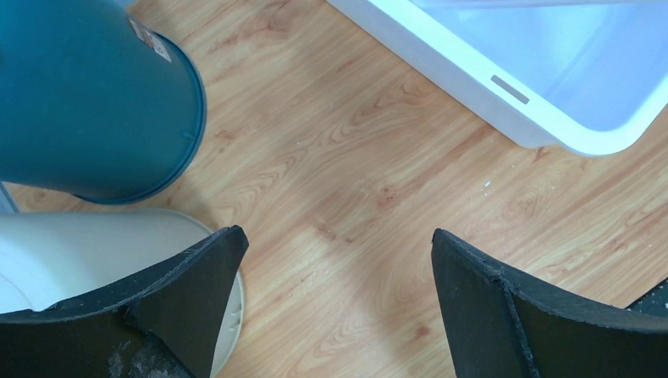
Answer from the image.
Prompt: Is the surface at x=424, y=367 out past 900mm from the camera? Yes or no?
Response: No.

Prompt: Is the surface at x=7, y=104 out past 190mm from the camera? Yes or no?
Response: Yes.

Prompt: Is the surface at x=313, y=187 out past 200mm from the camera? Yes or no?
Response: Yes.

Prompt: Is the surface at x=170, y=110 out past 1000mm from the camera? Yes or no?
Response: No.

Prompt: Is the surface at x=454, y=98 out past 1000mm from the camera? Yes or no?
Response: No.

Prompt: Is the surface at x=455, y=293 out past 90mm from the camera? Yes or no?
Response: Yes.

